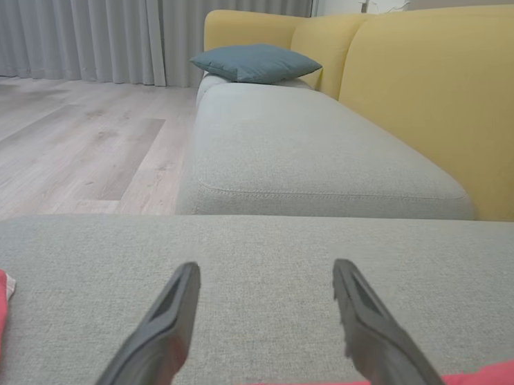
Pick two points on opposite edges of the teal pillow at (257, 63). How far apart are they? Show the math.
True size ≈ 63.0 cm
Edge pixels: (193, 63), (319, 63)
Apparent size = 319 − 193 = 126 px
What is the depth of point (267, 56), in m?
1.586
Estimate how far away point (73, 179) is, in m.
1.325
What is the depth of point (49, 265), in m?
0.298
